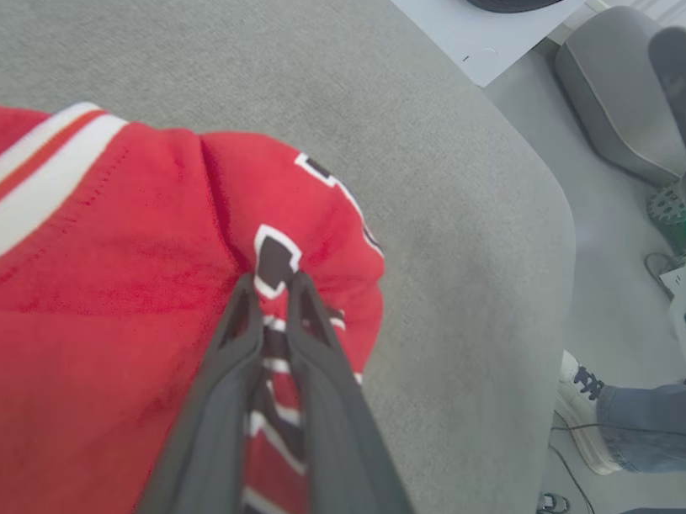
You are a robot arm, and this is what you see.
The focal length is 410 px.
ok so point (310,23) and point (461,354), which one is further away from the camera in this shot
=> point (310,23)
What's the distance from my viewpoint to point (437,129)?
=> around 378 mm
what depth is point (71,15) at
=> around 216 mm
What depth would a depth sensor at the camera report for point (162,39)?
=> around 243 mm
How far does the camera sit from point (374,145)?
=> around 309 mm
